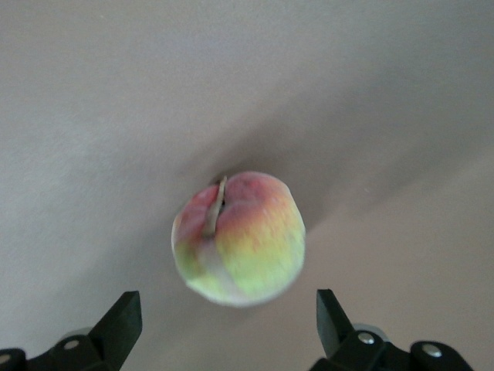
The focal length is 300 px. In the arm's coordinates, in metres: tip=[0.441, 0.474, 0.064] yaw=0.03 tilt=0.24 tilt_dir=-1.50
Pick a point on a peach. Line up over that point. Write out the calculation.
Peach: at (238, 239)
Where the gripper would land: (229, 295)
Error right in the picture ≈ 0.006 m
Error up in the picture ≈ 0.038 m
Picture right, in the arm's axes = (cos(yaw), sin(yaw)) = (cos(0.03), sin(0.03)) = (1.000, 0.030)
Picture up, in the arm's axes = (-sin(yaw), cos(yaw)) = (-0.030, 1.000)
Move = error right * picture right + error up * picture up = 0.006 * (1.000, 0.030) + 0.038 * (-0.030, 1.000) = (0.005, 0.038) m
Goal = tip + move = (0.441, 0.474) + (0.005, 0.038) = (0.446, 0.512) m
Distance to move = sqrt(0.005^2 + 0.038^2) = 0.038 m
Already lined up (within 0.02 m)? 0.038 >= 0.02, so no
